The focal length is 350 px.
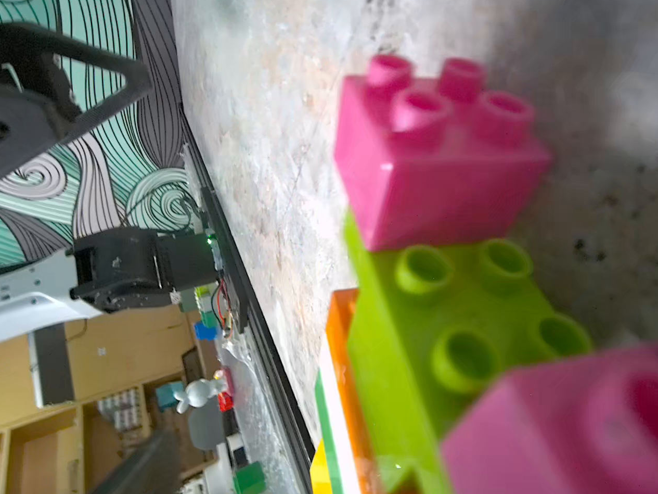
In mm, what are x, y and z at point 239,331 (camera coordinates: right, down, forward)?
(-100, 88, 395)

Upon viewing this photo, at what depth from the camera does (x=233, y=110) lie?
10.00 inches

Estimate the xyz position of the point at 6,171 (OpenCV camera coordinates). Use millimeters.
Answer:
(-136, -30, 149)

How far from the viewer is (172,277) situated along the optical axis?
425 millimetres

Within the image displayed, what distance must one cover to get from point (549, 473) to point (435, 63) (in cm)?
8.3

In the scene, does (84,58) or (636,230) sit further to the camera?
(84,58)

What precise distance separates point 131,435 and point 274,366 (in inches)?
131.38

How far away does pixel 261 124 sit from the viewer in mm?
207

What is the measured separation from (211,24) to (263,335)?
246mm

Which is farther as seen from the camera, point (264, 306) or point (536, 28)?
point (264, 306)

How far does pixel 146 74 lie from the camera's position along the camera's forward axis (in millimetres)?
226

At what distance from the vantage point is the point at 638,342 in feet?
0.20

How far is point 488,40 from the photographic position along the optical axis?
2.90 inches

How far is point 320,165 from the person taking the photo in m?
0.15

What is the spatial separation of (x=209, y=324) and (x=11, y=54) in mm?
366

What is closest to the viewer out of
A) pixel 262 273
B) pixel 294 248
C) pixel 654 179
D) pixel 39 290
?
pixel 654 179

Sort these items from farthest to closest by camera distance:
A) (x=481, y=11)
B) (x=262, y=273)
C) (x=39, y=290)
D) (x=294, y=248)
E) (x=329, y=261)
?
(x=39, y=290), (x=262, y=273), (x=294, y=248), (x=329, y=261), (x=481, y=11)

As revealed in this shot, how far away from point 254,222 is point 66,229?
63.1cm

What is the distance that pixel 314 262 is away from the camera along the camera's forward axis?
17.7cm

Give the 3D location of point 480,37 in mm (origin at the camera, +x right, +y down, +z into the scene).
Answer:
(33, -42, 75)

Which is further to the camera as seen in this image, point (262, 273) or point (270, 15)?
point (262, 273)

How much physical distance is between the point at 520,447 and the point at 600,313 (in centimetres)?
4.2

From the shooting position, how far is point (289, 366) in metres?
0.24
